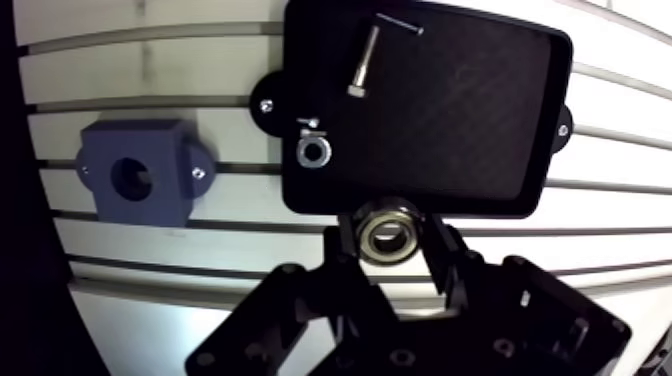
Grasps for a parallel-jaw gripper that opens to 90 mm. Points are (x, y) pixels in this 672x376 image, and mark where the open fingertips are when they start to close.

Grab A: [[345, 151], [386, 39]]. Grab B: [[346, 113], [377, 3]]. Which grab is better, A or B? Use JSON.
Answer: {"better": "B", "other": "slips"}

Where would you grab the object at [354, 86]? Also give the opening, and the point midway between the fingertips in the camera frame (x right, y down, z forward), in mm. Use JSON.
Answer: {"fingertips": [[341, 53], [385, 65]], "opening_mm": 29, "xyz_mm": [26, -84, 231]}

